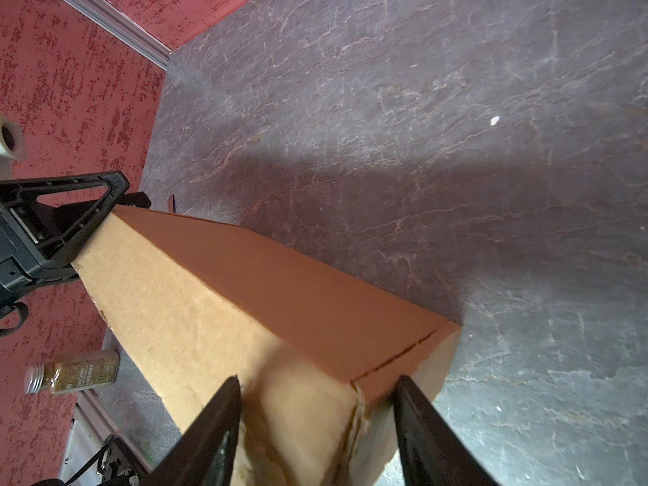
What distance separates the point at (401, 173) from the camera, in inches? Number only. 10.2
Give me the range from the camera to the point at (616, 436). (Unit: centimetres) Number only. 16.3
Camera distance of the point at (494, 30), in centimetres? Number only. 23.4
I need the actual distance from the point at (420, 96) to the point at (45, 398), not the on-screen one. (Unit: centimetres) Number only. 82.1
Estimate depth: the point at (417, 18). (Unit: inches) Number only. 10.9
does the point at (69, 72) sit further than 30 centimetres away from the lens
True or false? True.
